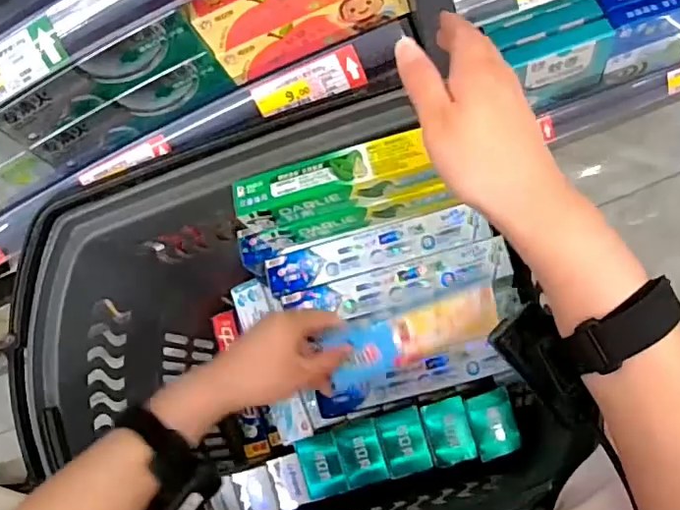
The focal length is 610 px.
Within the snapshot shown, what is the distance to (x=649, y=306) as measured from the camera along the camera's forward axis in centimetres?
25.0

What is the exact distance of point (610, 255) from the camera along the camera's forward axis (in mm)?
264

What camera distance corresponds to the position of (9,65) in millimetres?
354

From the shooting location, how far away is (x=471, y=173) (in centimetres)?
28.1

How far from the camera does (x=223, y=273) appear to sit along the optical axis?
774mm

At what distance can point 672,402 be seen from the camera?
0.796ft

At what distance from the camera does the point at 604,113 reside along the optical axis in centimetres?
75.7

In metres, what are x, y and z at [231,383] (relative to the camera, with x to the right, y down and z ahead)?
(-0.077, 0.091, 0.419)

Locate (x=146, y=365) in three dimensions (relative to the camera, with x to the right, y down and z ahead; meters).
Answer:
(-0.226, 0.130, 0.679)

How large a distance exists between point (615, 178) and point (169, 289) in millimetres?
636

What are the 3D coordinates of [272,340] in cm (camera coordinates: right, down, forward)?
(-5.1, 6.4, 45.1)

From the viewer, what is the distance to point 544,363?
294 millimetres

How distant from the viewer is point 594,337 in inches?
10.19
